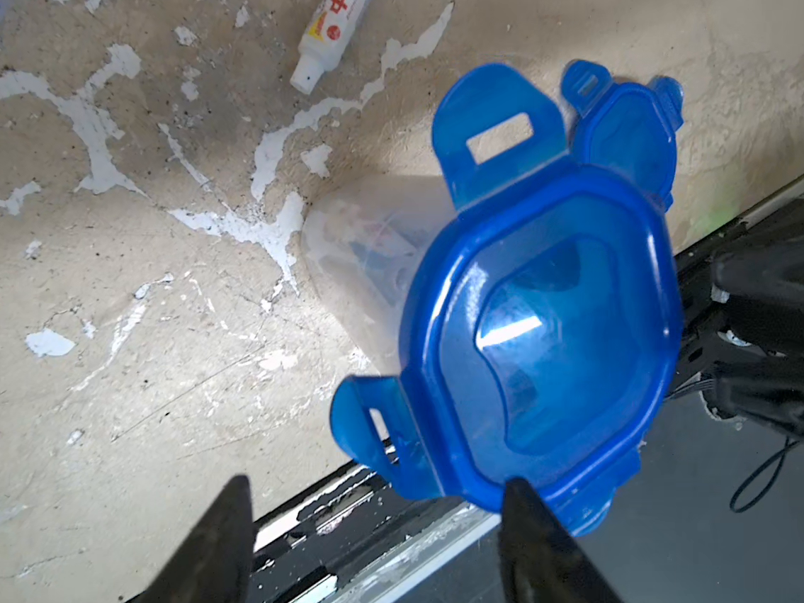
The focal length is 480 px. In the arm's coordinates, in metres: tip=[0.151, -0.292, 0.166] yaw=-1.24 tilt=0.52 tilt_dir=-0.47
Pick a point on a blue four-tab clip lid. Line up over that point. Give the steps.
Blue four-tab clip lid: pixel (547, 317)
Going straight down, the gripper lands at: (345, 454)
Offset right in the picture: about 0.047 m
Offset up in the picture: about 0.030 m
Picture right, in the arm's axes = (cos(yaw), sin(yaw)) = (cos(-1.24), sin(-1.24)) = (0.325, -0.946)
Picture up, in the arm's axes = (-sin(yaw), cos(yaw)) = (0.946, 0.325)
Move = offset right * picture right + offset up * picture up = 0.047 * (0.325, -0.946) + 0.030 * (0.946, 0.325) = (0.044, -0.035) m
Target = tip + move = (0.151, -0.292) + (0.044, -0.035) = (0.195, -0.327) m
Length of the move = sqrt(0.044^2 + (-0.035)^2) = 0.056 m
Lined up to begin with (within 0.02 m)? 0.056 >= 0.02, so no
